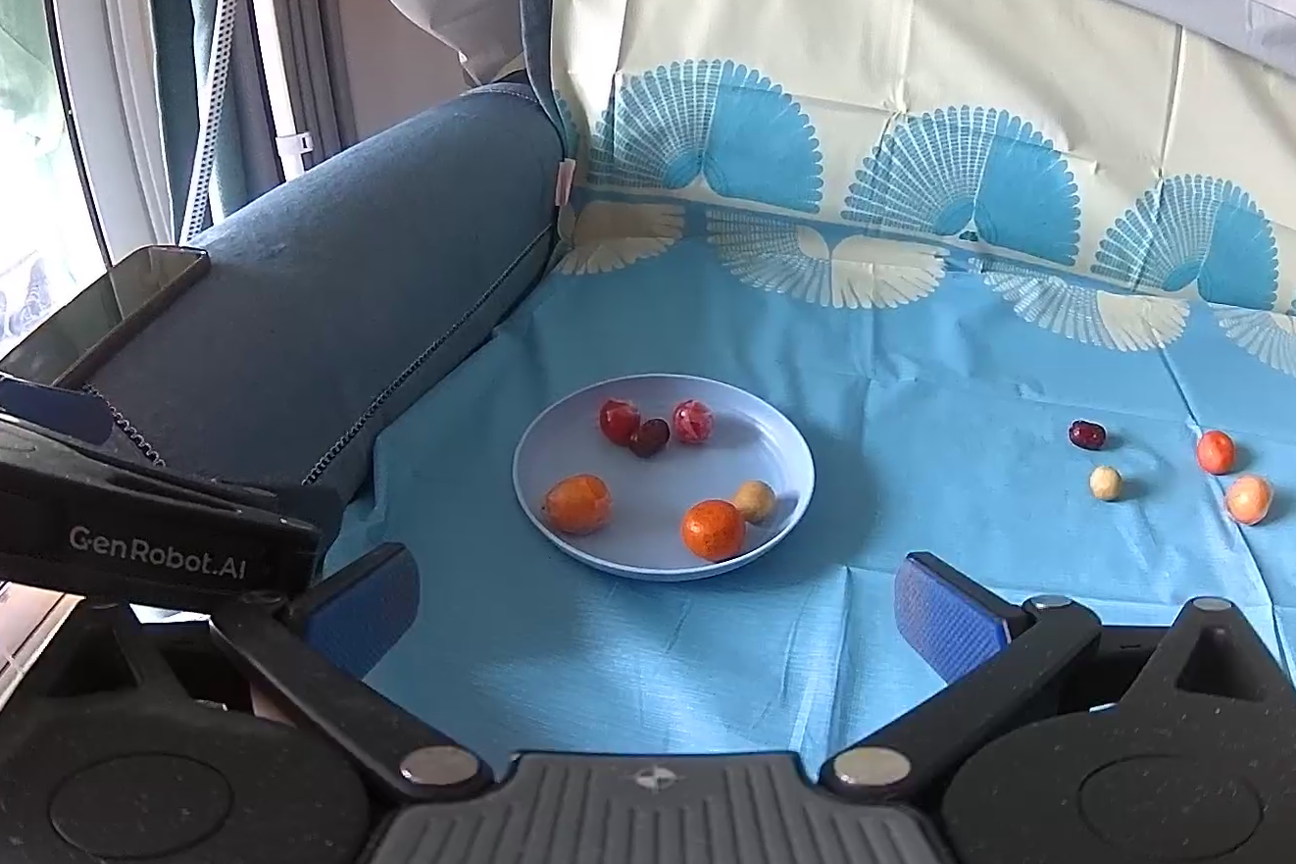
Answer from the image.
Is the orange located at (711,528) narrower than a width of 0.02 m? No
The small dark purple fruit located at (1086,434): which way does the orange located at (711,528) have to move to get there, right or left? Right
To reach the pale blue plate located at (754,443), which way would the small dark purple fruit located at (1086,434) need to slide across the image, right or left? Left
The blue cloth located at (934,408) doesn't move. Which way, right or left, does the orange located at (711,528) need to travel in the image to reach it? Right
